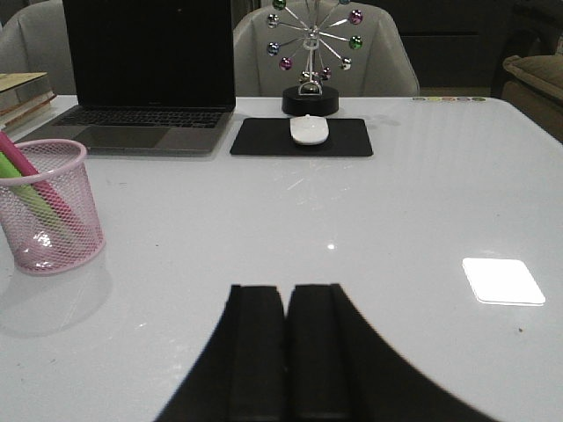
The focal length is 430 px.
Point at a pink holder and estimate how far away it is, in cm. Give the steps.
Position in the image: (49, 221)
Opposite edges: (33, 140), (60, 271)
Size in pixels = √((60 − 33)² + (271 − 140)²) = 134 px
Actual size ≈ 12.9 cm
Depth = focal length × actual size ÷ size in pixels = 430 × 12.9 ÷ 134 = 41.4 cm
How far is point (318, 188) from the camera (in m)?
0.536
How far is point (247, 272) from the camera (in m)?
0.396
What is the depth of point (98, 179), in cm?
56.6
